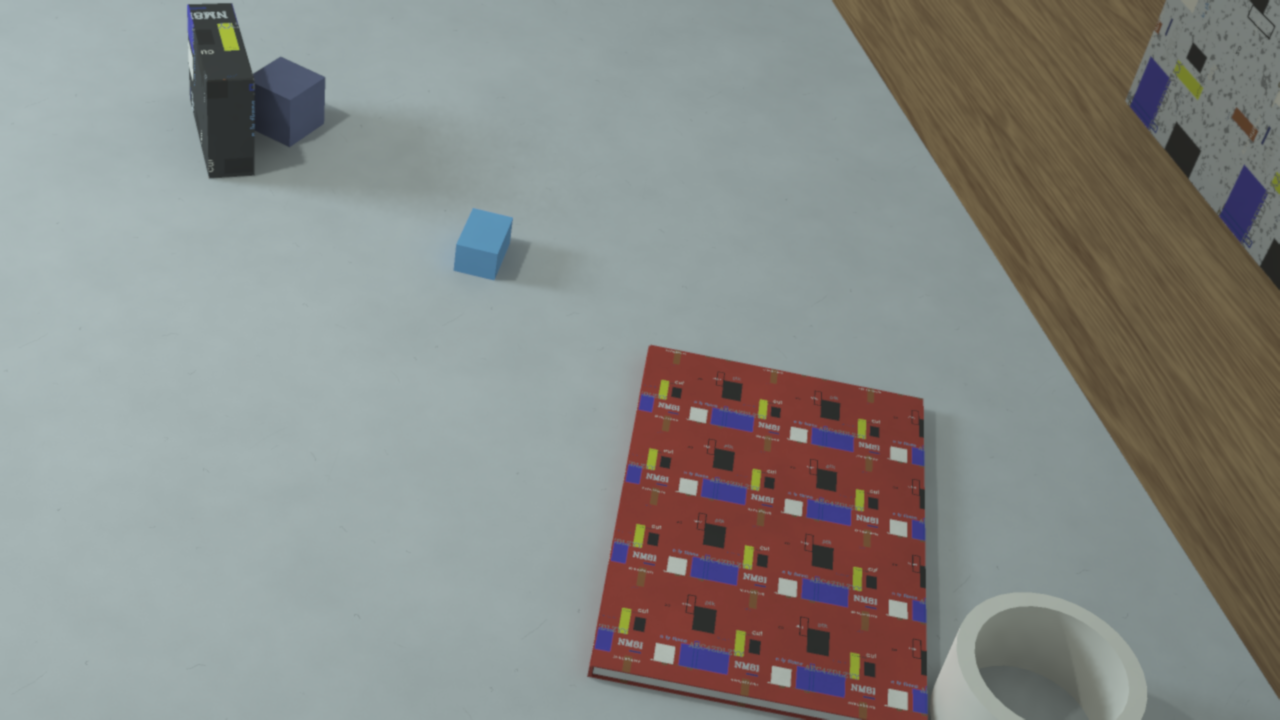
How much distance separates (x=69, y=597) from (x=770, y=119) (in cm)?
63.0

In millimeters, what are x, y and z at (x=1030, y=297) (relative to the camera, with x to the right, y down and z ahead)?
(530, -85, 2243)

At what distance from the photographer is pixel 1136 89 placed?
2644 mm

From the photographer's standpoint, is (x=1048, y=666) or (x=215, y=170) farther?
(x=215, y=170)

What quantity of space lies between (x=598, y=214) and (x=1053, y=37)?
1915 mm

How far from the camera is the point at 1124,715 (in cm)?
78.2

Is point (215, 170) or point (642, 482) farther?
point (215, 170)

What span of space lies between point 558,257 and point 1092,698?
16.86 inches

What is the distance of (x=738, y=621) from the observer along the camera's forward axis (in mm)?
840

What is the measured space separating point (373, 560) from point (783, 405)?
0.864 ft

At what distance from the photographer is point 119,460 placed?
87.0 centimetres

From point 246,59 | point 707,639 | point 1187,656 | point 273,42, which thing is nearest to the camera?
point 707,639

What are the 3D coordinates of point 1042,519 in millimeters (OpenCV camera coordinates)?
(230, 91, 943)

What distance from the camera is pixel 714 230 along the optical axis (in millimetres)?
1102

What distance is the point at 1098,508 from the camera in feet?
3.14

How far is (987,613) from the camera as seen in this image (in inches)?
32.17

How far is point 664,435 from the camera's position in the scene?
3.062 ft
